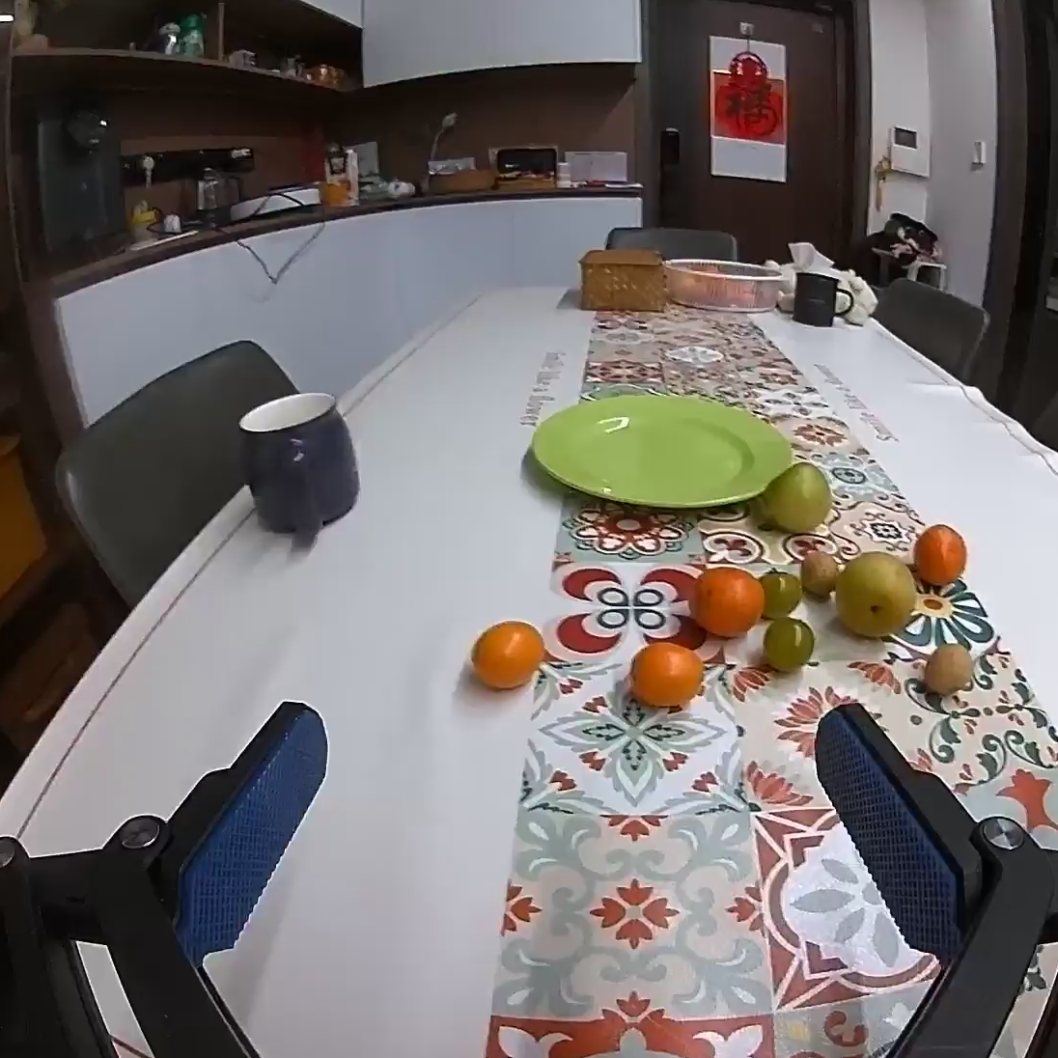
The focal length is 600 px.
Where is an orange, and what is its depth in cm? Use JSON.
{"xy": [665, 674], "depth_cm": 26.8}
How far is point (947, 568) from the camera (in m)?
0.332
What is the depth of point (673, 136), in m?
2.069
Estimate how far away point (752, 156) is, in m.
2.080
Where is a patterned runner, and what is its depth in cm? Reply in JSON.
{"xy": [709, 965], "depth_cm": 17.0}
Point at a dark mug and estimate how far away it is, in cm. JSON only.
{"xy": [300, 464], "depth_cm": 37.3}
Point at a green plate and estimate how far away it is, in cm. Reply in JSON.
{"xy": [650, 447], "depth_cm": 52.1}
